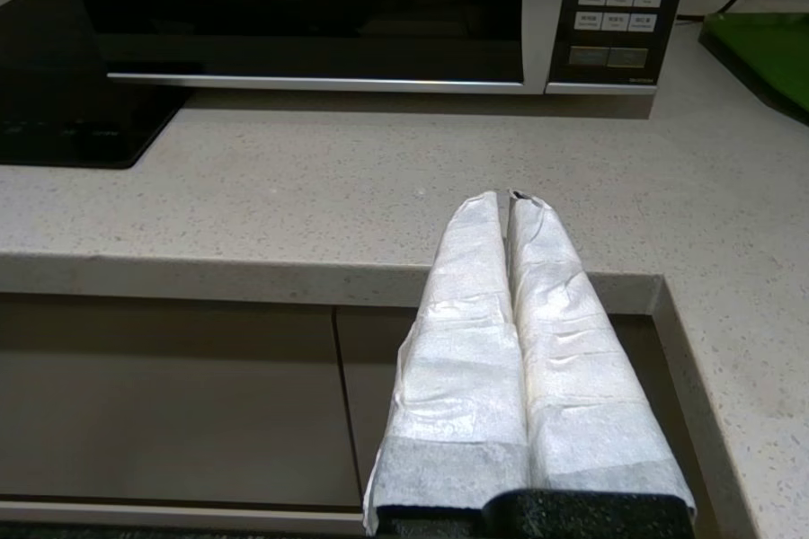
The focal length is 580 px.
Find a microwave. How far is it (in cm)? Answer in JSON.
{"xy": [433, 6], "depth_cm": 45.6}
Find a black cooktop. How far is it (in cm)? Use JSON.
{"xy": [2, 96], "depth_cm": 53.5}
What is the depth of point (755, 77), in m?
0.611
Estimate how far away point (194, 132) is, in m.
0.504
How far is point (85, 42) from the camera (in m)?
0.618
